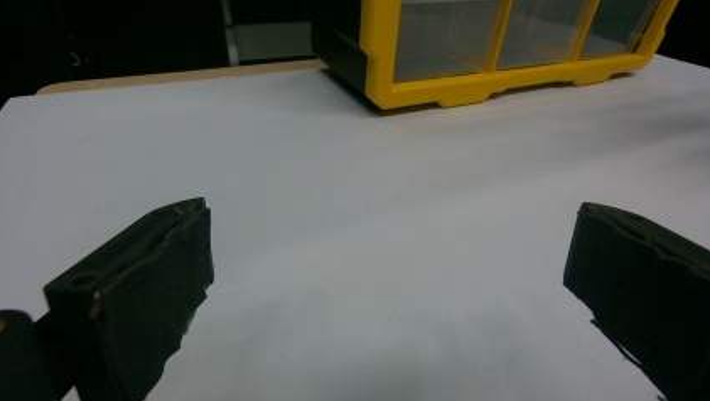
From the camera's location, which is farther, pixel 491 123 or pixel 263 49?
pixel 263 49

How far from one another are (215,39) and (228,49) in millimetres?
63

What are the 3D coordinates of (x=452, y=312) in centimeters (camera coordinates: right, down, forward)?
(4.4, 5.0, 16.3)

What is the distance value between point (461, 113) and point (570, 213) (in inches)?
5.82

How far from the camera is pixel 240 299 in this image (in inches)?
6.44

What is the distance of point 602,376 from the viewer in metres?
0.14

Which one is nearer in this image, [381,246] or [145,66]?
[381,246]

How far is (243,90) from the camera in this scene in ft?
1.18

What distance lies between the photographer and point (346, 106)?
340mm

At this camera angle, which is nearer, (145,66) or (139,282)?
(139,282)

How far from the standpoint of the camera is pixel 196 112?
31.5 cm

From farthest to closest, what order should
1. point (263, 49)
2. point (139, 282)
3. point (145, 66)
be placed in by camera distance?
point (263, 49) → point (145, 66) → point (139, 282)

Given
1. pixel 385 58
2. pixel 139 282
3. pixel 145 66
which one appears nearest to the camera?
pixel 139 282

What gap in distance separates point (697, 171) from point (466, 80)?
19.2 cm

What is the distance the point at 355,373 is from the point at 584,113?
347 mm

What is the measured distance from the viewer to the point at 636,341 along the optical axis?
0.227 ft

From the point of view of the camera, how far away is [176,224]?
78 mm

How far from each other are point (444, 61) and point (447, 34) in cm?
2.4

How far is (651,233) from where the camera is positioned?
0.225 feet

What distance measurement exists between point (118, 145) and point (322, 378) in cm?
23.0

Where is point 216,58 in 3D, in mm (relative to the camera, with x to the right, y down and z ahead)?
(-574, -591, 1510)

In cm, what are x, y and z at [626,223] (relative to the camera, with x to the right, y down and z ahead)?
(5.4, 0.5, 7.2)

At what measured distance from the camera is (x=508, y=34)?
0.35 meters
